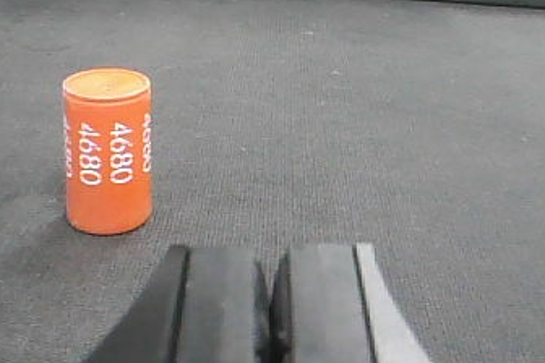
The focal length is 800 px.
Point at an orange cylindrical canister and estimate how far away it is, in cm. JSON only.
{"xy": [106, 98], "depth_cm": 39.3}
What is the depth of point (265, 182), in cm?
48.8
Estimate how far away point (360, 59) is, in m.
0.724
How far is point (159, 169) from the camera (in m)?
0.494
